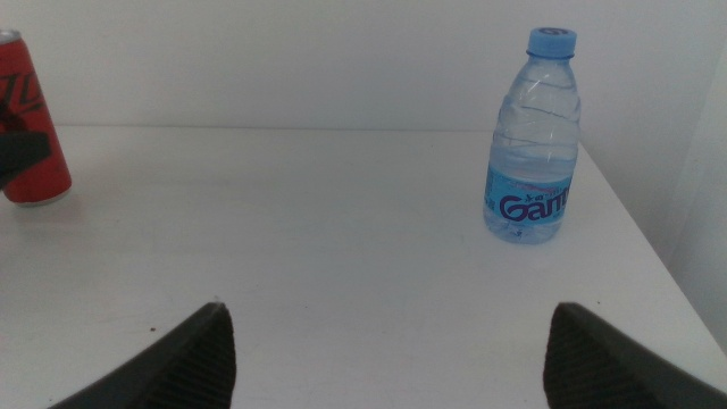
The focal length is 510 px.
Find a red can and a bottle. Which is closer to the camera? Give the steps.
Red can: pixel (39, 186), depth ~ 47.1 cm
Bottle: pixel (534, 149), depth ~ 38.9 cm
Depths: 38.9 < 47.1
Closer to the camera: bottle
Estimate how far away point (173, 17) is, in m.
0.576
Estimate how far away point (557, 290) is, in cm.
38.1
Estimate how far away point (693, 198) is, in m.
0.598
